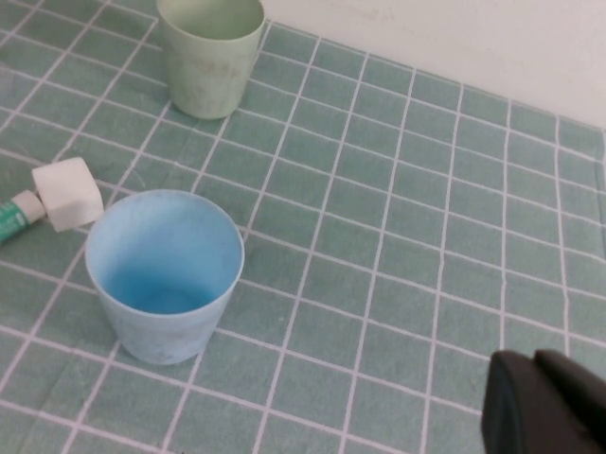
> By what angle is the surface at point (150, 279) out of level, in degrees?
77
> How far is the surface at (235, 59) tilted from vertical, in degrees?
7
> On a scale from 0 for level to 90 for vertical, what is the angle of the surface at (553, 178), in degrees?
0
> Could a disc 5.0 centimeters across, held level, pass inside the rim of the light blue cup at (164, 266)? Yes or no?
Yes
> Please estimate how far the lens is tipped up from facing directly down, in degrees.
39
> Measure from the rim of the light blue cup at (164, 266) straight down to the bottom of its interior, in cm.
8.8
